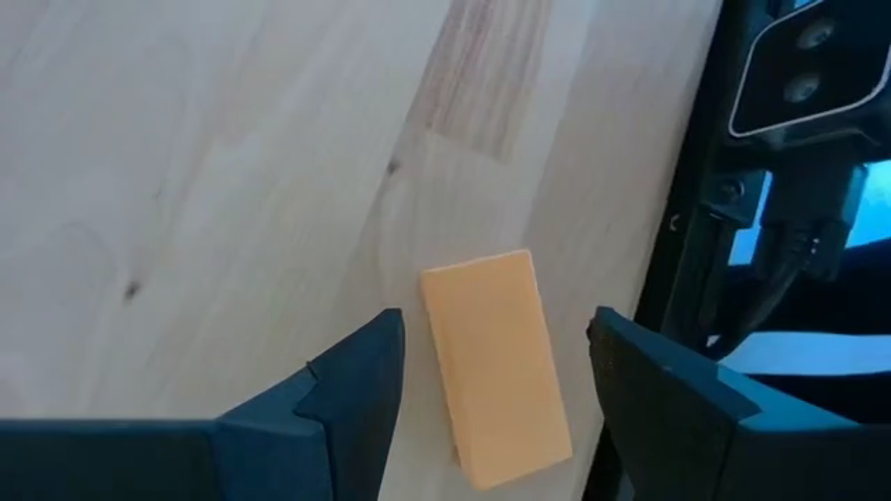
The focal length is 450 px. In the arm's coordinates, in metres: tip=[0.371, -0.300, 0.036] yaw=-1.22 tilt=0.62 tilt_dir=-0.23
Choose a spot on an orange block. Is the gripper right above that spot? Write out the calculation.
Orange block: pixel (496, 365)
Where the gripper would land: (462, 333)
Gap right in the picture ~ 0.010 m
Gap up in the picture ~ -0.009 m
Picture right, in the arm's axes = (cos(yaw), sin(yaw)) = (cos(-1.22), sin(-1.22)) = (0.344, -0.939)
Picture up, in the arm's axes = (-sin(yaw), cos(yaw)) = (0.939, 0.344)
Move = gap right * picture right + gap up * picture up = 0.010 * (0.344, -0.939) + (-0.009) * (0.939, 0.344) = (-0.005, -0.012) m
New position = tip + move = (0.371, -0.300) + (-0.005, -0.012) = (0.366, -0.312) m
Distance to move = sqrt((-0.005)**2 + (-0.012)**2) = 0.013 m
Lined up (within 0.02 m)? 0.013 < 0.02, so yes
